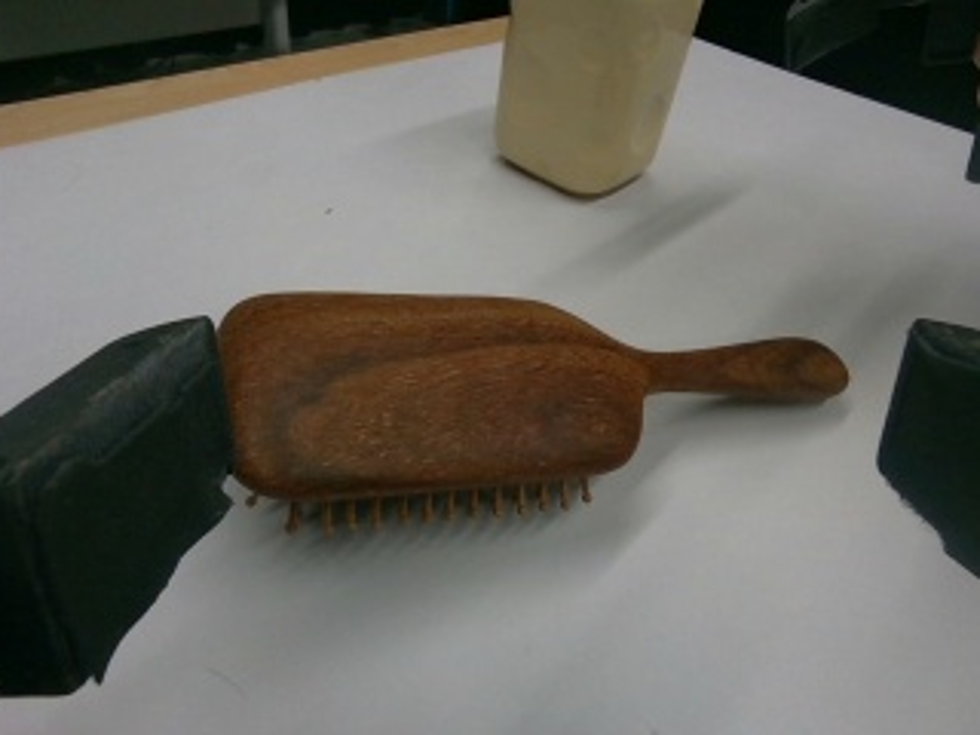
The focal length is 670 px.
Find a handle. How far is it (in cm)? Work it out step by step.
Position in the image: (791, 369)
Opposite edges: (739, 344), (739, 396)
Size in pixels = 396 - 344 = 52 px
Real size: about 2.1 cm
Depth = focal length * real size / size in pixels = 670 * 2.1 / 52 = 27.1 cm
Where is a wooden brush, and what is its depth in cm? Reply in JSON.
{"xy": [448, 405], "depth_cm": 18.8}
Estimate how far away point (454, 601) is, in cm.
19.4
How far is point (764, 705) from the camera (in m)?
0.183
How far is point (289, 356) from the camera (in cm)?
18.3
